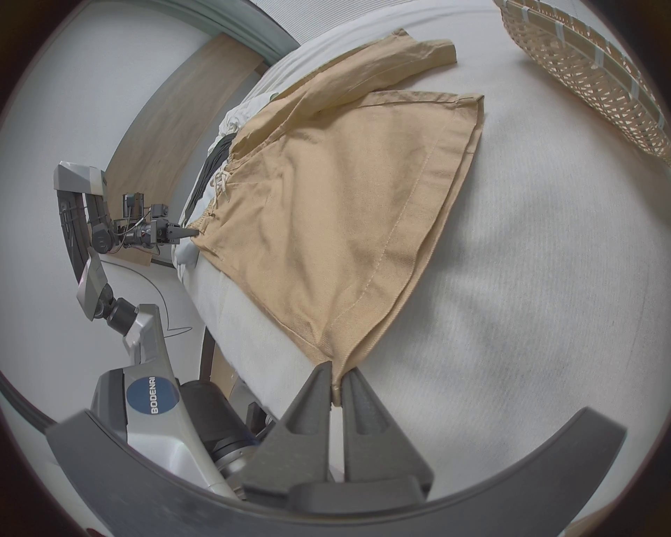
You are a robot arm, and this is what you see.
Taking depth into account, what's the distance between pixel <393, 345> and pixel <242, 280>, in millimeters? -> 196 mm
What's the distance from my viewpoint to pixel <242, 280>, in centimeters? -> 22.0 cm
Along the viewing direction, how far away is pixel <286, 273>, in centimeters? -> 17.6 cm
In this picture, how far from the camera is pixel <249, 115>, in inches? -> 16.3 in
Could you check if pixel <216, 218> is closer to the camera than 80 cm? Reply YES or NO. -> YES
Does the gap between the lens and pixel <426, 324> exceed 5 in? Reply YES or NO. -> NO
